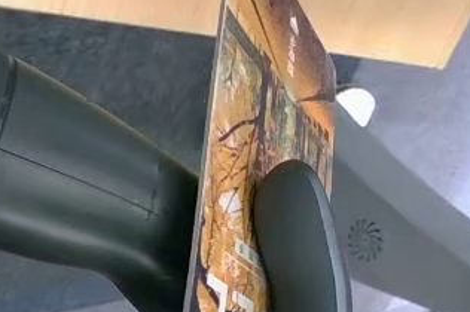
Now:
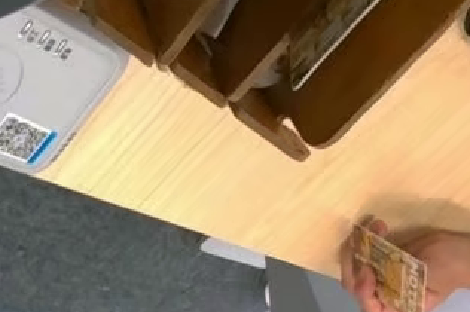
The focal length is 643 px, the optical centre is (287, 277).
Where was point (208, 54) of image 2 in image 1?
out of view
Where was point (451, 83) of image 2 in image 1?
out of view
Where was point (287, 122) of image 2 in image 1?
out of view
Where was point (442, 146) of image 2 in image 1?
out of view
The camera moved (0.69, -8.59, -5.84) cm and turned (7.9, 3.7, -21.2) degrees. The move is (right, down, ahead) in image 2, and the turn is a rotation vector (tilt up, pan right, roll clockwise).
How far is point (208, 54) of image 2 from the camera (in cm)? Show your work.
Same point in image 1: out of view, so can't triangulate
Estimated depth ~ 21.1 cm
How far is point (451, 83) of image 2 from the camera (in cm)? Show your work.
Same point in image 1: out of view, so can't triangulate
Estimated depth ~ 40.4 cm
